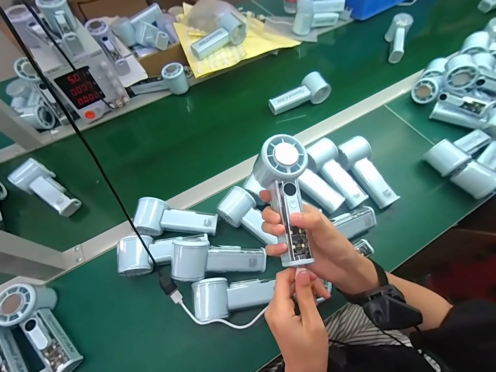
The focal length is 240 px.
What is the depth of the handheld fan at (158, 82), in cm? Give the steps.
Edges: (131, 86), (189, 85)
Physical size ≈ 15.5 cm
Apparent size = √((189 - 131)² + (86 - 85)²) = 58 px
Depth = focal length · physical size / apparent size = 240 · 15.5 / 58 = 64.1 cm
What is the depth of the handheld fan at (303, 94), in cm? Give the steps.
Edges: (274, 115), (325, 81)
Physical size ≈ 15.4 cm
Apparent size = √((325 - 274)² + (115 - 81)²) = 61 px
Depth = focal length · physical size / apparent size = 240 · 15.4 / 61 = 60.6 cm
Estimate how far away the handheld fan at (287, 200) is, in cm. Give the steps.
Edges: (278, 134), (287, 267)
Physical size ≈ 15.9 cm
Apparent size = √((287 - 278)² + (267 - 134)²) = 133 px
Depth = focal length · physical size / apparent size = 240 · 15.9 / 133 = 28.7 cm
